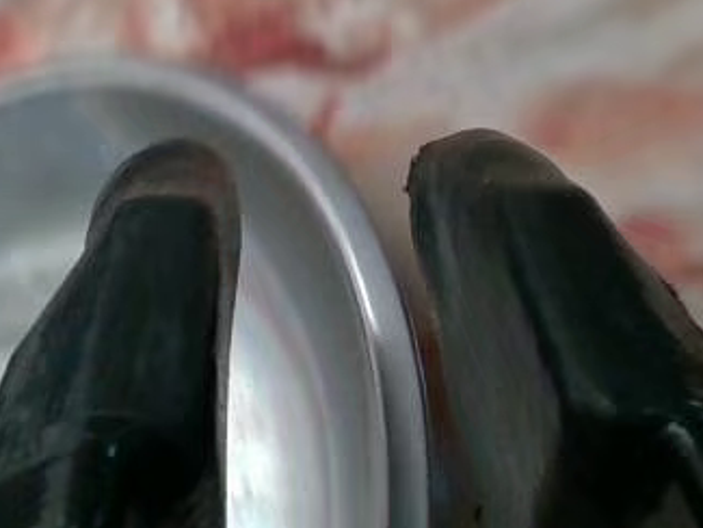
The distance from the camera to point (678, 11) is 6.6in.
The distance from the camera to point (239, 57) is 8.6in.
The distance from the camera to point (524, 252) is 2.9in.
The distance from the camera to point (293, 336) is 5.7in.
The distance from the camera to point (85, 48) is 9.9in.
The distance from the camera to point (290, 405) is 5.6in.
